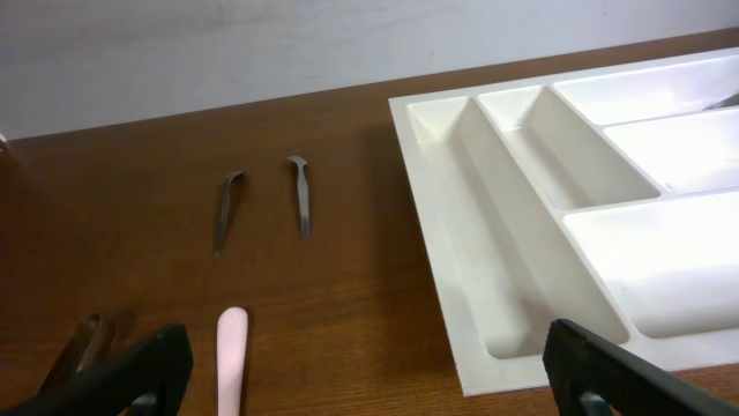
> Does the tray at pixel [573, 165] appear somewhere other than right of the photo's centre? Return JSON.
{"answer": "no"}
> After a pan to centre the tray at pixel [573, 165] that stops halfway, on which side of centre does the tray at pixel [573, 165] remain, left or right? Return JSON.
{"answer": "right"}
